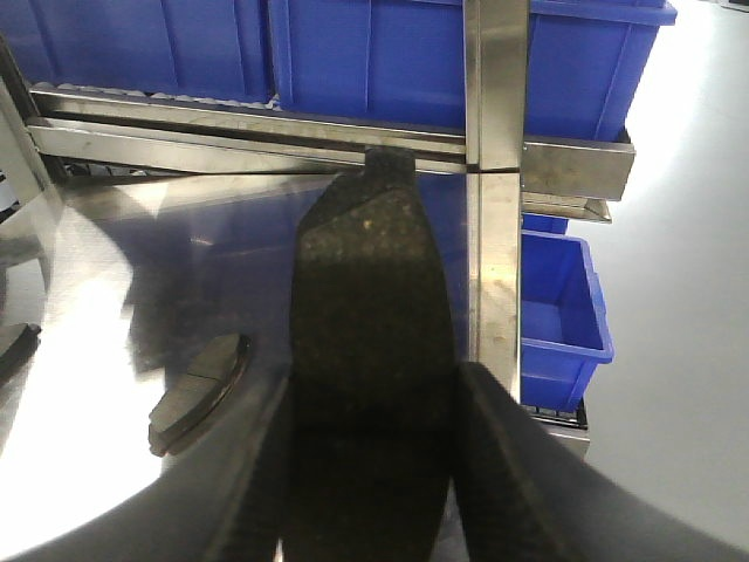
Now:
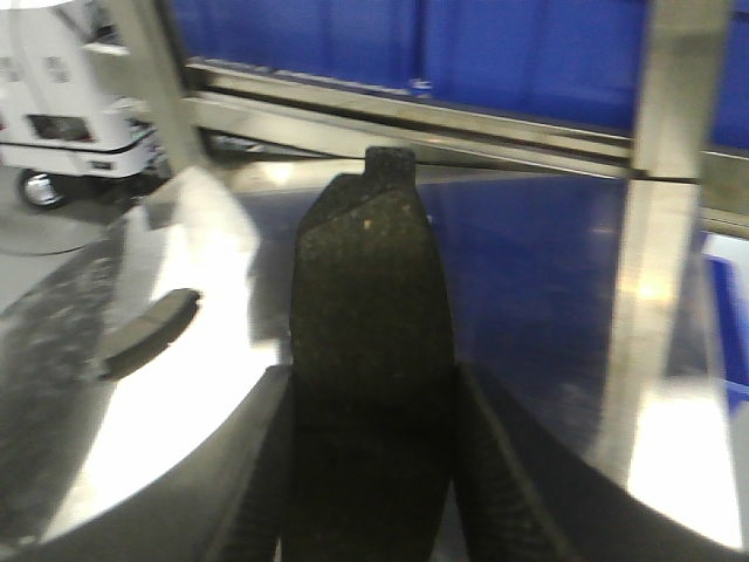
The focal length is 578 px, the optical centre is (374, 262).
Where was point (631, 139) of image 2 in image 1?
[464, 137]
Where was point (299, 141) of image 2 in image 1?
[152, 161]
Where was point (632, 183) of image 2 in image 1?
[468, 177]
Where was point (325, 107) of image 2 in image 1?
[178, 125]
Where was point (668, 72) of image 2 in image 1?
[482, 74]
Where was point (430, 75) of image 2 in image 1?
[278, 87]
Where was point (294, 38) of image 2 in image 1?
[140, 58]
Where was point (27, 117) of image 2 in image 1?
out of view
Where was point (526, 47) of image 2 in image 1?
[363, 57]
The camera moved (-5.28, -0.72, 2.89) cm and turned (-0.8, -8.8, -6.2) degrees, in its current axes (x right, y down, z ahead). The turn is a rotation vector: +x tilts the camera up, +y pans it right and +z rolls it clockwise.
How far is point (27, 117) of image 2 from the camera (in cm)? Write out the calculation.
Same point in image 1: out of view, so can't triangulate
Depth ≈ 174.1 cm
